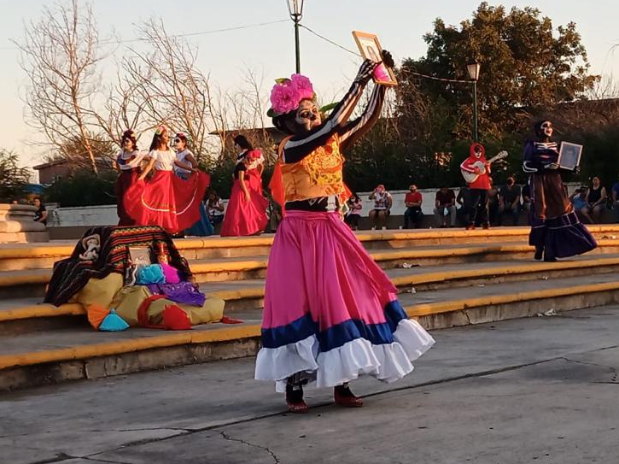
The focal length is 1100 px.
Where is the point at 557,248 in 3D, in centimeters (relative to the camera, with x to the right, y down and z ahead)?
(365, 24, 1611)

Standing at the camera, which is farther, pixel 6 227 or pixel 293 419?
pixel 6 227

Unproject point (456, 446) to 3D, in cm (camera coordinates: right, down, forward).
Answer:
(70, 103, 529)

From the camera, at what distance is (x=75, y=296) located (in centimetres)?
957

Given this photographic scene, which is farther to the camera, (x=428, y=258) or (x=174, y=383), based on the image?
(x=428, y=258)

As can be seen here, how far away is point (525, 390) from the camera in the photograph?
7.00m

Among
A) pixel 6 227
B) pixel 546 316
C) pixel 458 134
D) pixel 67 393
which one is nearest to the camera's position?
pixel 67 393

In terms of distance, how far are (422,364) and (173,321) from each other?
215 cm

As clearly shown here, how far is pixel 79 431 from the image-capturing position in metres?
6.10

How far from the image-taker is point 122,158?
16.4m

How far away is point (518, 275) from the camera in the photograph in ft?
48.2

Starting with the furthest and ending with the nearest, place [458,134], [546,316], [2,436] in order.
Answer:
[458,134], [546,316], [2,436]

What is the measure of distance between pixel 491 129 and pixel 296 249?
4192 centimetres

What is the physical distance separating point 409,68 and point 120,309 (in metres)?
42.3

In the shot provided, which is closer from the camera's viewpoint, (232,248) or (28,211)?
(232,248)

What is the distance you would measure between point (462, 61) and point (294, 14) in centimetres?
2365

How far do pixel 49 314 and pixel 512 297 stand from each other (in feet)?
17.1

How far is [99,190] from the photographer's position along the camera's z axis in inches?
1658

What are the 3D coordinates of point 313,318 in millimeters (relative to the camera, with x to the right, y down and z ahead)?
(25, 503, 6435)

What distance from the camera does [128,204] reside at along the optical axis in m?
16.8

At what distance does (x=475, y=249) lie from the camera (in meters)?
16.5

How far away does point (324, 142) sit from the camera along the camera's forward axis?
6596 millimetres

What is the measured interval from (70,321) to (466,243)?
381 inches
